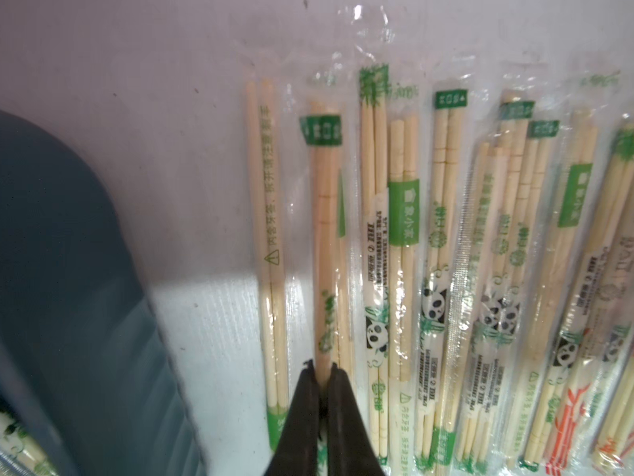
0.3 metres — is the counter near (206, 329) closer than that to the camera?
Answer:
Yes
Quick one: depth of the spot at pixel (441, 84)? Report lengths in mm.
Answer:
101
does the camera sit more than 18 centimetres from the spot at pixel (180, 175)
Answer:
No
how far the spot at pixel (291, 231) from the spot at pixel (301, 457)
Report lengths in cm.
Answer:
7.5
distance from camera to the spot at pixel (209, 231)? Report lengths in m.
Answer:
0.114
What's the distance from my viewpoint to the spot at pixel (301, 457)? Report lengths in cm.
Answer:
6.0
